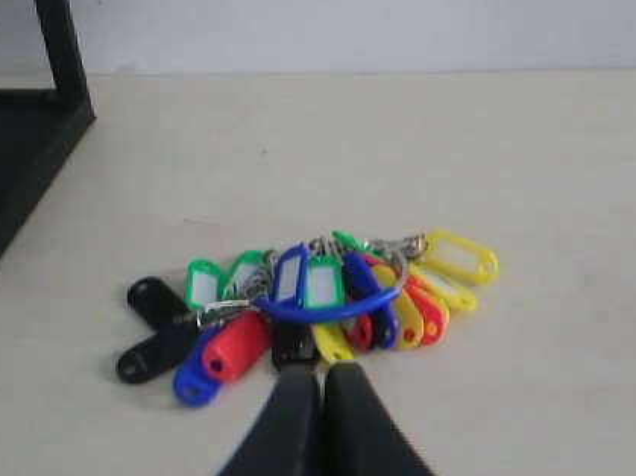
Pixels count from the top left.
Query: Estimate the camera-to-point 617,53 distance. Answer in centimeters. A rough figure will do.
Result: roughly 65 cm
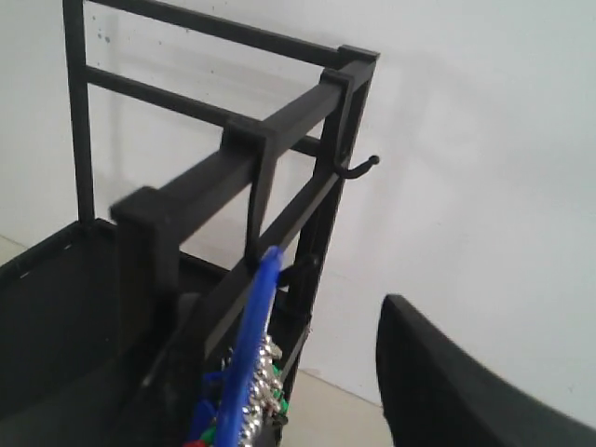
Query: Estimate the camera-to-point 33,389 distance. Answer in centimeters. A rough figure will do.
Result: roughly 29 cm
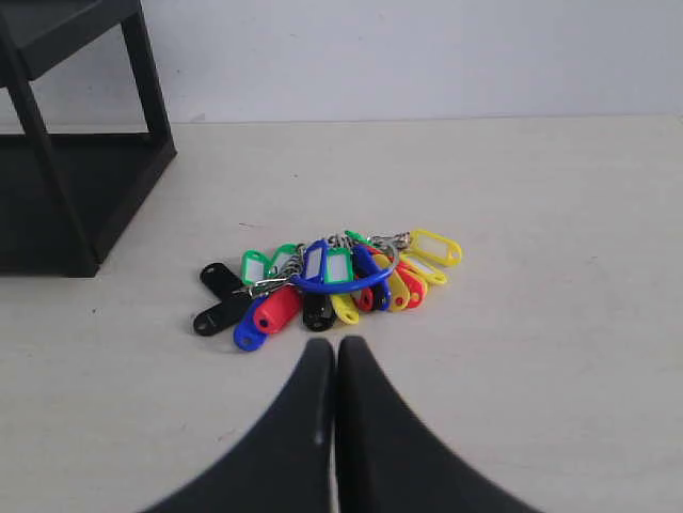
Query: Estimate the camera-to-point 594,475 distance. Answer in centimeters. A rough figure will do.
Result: roughly 28 cm
